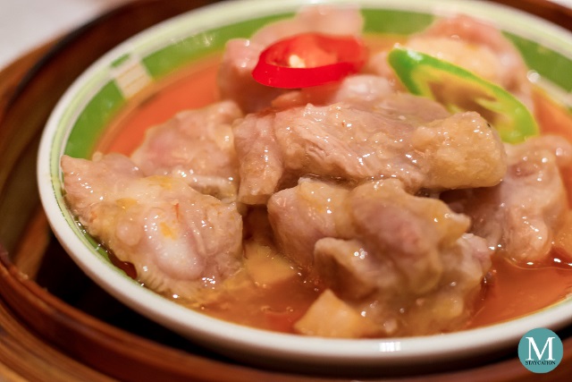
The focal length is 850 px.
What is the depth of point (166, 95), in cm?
21.7
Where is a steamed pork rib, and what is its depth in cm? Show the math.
Location: (367, 147)
Edge pixels: (236, 147), (501, 144)
Apparent size = √((501 − 236)² + (147 − 144)²) = 265 px
True size ≈ 5.0 cm
Depth = focal length × true size ÷ apparent size = 850 × 5.0 ÷ 265 = 16.0 cm
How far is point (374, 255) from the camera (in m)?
0.14
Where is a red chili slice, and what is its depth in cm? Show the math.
Location: (309, 60)
Edge pixels: (252, 71), (366, 51)
Apparent size = √((366 − 252)² + (71 − 51)²) = 116 px
True size ≈ 2.5 cm
Depth = focal length × true size ÷ apparent size = 850 × 2.5 ÷ 116 = 18.3 cm
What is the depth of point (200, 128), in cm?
18.3
